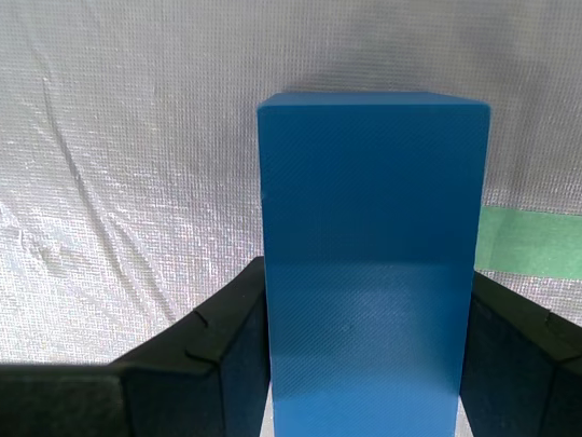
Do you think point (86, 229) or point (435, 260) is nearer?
point (435, 260)

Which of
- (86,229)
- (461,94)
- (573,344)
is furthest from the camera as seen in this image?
(86,229)

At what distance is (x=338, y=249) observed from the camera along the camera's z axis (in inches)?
3.01

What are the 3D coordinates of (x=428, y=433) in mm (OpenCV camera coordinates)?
(29, 46, 89)

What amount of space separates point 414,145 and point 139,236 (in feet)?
0.295

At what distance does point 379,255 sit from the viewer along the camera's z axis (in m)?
0.076

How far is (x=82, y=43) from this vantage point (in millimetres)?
112

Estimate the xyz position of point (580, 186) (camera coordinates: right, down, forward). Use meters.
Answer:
(0.077, -0.009, 0.108)

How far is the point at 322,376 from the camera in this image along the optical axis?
8.6 centimetres

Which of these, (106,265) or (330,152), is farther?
(106,265)

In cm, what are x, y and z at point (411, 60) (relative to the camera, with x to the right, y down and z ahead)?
(3.0, -3.9, 10.3)

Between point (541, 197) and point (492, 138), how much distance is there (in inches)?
0.87

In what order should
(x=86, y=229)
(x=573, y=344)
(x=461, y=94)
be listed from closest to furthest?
(x=573, y=344)
(x=461, y=94)
(x=86, y=229)

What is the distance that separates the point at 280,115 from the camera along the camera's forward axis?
7.0 cm

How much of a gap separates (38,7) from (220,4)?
0.156 ft

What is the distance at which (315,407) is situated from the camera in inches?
3.48

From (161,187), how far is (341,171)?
0.068m

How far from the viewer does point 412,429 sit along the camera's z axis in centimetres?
8.9

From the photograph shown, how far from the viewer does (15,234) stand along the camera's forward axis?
13.3cm

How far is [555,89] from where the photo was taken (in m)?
0.101

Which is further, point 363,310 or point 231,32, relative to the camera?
point 231,32

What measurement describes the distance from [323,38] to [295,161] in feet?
0.158

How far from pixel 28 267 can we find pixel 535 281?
0.154 metres
